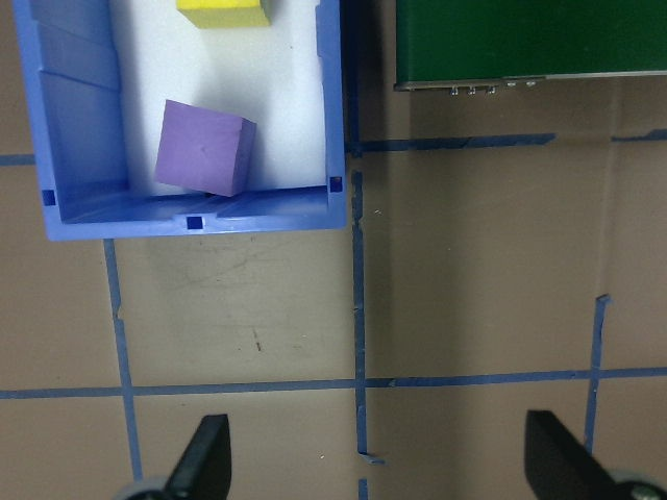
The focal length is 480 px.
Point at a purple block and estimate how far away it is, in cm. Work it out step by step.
Location: (204, 143)
Edges: (160, 140), (249, 158)
Size in the image = √((249 − 160)² + (158 − 140)²) = 91 px
Actual size ≈ 6.9 cm
Depth = focal length × actual size ÷ size in the image = 480 × 6.9 ÷ 91 = 36.4 cm
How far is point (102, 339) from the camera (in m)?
0.491
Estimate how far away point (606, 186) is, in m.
0.450
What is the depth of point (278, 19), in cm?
39.1
